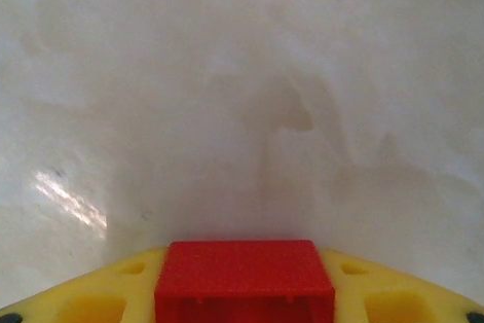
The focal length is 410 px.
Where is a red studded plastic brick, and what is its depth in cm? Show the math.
Position in the image: (235, 299)
Opposite edges: (155, 300), (334, 300)
Apparent size = 334 - 155 = 179 px
Physical size ~ 3.1 cm
Depth = focal length * physical size / apparent size = 410 * 3.1 / 179 = 7.1 cm
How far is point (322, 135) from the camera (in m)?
0.090
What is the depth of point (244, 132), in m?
0.089
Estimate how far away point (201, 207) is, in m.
0.092
